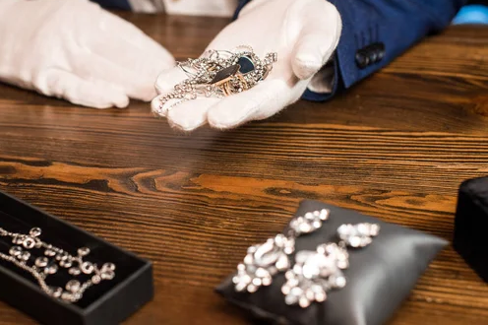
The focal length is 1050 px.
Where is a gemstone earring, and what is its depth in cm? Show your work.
Location: (325, 265)
Edges: (285, 302), (376, 224)
Size in the image = √((376 − 285)² + (302 − 224)²) = 120 px
Real size ≈ 6.5 cm
Depth = focal length × real size ÷ size in the image = 1050 × 6.5 ÷ 120 = 56.9 cm
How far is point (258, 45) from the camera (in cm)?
76.0
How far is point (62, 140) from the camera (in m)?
0.75
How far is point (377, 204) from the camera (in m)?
0.66
